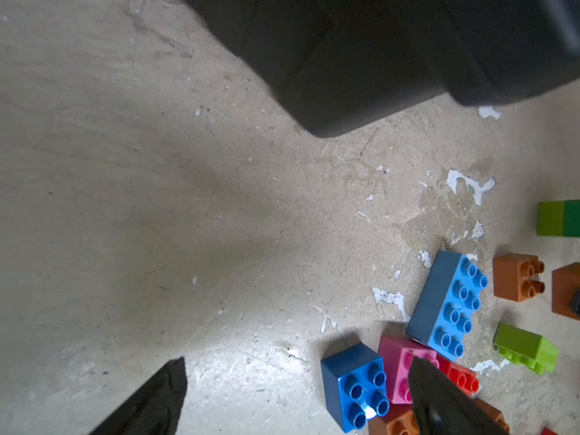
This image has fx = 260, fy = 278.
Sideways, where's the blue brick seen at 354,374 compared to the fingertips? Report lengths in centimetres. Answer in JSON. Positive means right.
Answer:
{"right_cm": 3}
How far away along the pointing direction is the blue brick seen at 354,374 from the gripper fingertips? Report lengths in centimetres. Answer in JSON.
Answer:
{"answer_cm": 3}
